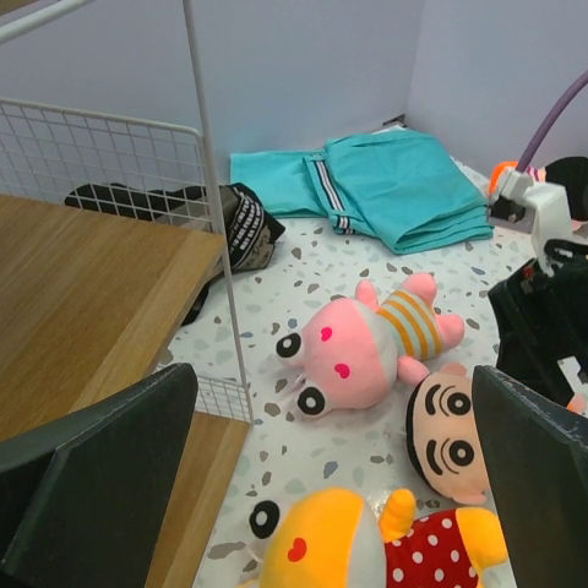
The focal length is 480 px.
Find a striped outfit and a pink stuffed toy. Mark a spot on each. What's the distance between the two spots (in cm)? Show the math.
Striped outfit: at (407, 312), depth ≈ 52.2 cm
Pink stuffed toy: at (358, 343), depth ≈ 46.6 cm
Offset in the image plane ≈ 6.0 cm
Depth offset = 52.2 - 46.6 = 5.6 cm
Total distance = √(offset in the image plane² + depth offset²) = √(6.0² + 5.6²) = 8.2 cm
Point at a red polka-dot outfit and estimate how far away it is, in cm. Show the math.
Pixel: (429, 557)
Opposite edges: (386, 553), (465, 549)
Span in the image = √((465 - 386)² + (553 - 549)²) = 79 px
Real span ≈ 6.1 cm
Distance from the camera = focal length × real span / span in the image = 480 × 6.1 / 79 = 37.1 cm
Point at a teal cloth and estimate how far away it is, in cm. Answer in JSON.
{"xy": [391, 186], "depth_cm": 72.5}
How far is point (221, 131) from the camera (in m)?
0.74
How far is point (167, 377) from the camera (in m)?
0.13
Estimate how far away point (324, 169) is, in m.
0.76
